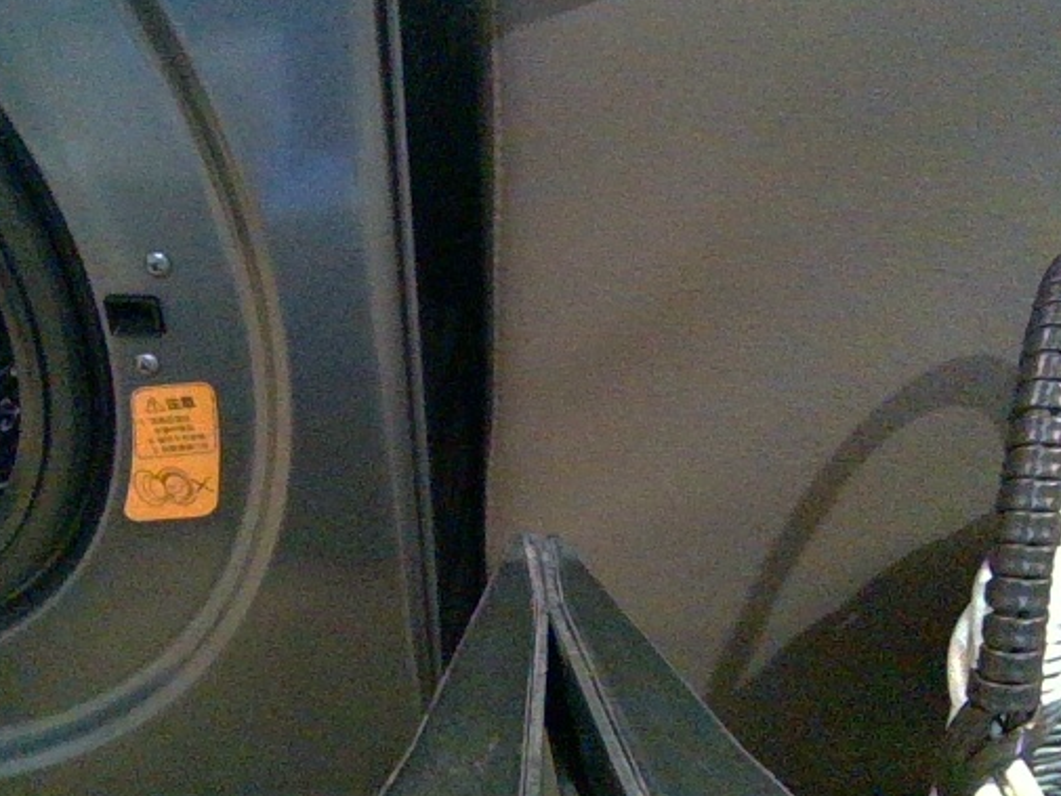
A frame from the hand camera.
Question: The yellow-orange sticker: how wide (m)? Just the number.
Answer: 0.032

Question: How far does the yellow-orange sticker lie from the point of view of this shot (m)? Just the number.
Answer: 0.294

